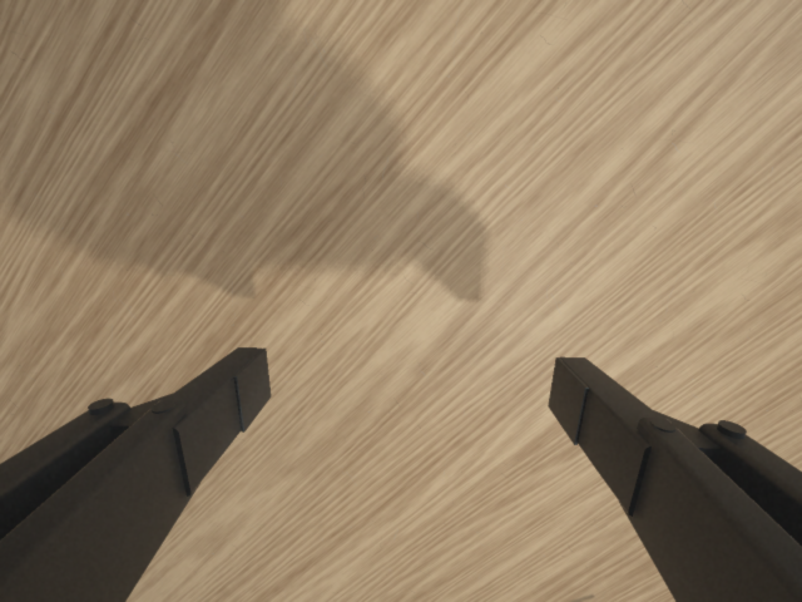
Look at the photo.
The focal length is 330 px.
How much farther forward along the gripper's axis is the spot at [295, 292] than the fingertips (millimeters)? Leave out the unit.
63

Relative move from jaws to the spot at [302, 468] (millimeters)?
left: 68 / down: 103 / forward: 65

How far left or right of the fingertips is the spot at [295, 292] (millimeters)?
left: 62

